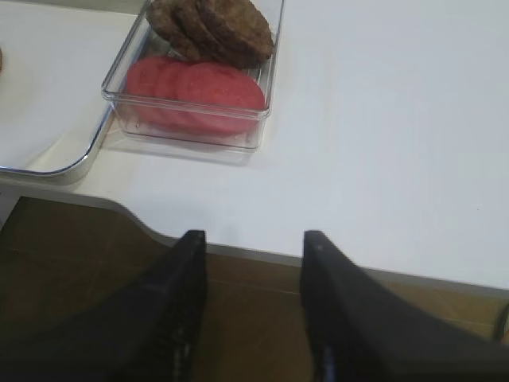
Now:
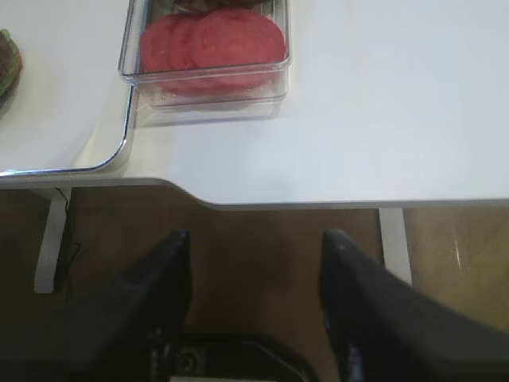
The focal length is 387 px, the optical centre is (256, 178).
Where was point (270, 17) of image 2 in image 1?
[255, 80]
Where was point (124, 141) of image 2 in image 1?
[86, 156]
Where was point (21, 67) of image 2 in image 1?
[2, 68]
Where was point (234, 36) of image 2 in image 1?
[219, 86]
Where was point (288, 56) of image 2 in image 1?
[268, 109]
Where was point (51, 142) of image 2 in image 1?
[7, 145]
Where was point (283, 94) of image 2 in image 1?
[255, 147]
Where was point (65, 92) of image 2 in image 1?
[38, 102]
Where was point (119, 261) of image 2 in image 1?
[32, 317]
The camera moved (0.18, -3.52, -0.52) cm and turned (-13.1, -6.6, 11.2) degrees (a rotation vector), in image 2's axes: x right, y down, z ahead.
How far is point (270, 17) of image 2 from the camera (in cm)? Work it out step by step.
In image 1: (255, 80)
Lens distortion: small
Without the rotation = (255, 80) rotated by (13.1, 6.6, -11.2) degrees = (271, -24)
Disparity in y = -24 − 17 = -41 px
Pixels from centre = -24 − 178 = -202 px
Depth = (focal length × move down − pixels from centre × move ahead) / disparity = (387 × (-3.52) − (-202) × (-0.52)) / (-41) = (-1362.24 − 105.04) / (-41) = -1467.28 / (-41) = 35.8 cm
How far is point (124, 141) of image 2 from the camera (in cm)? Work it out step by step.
In image 1: (86, 156)
Lens distortion: small
Without the rotation = (86, 156) rotated by (13.1, 6.6, -11.2) degrees = (123, 97)
Disparity in y = 97 − 141 = -44 px
Pixels from centre = 97 − 178 = -81 px
Depth = (focal length × move down − pixels from centre × move ahead) / disparity = (387 × (-3.52) − (-81) × (-0.52)) / (-44) = (-1362.24 − 42.12) / (-44) = -1404.36 / (-44) = 31.9 cm
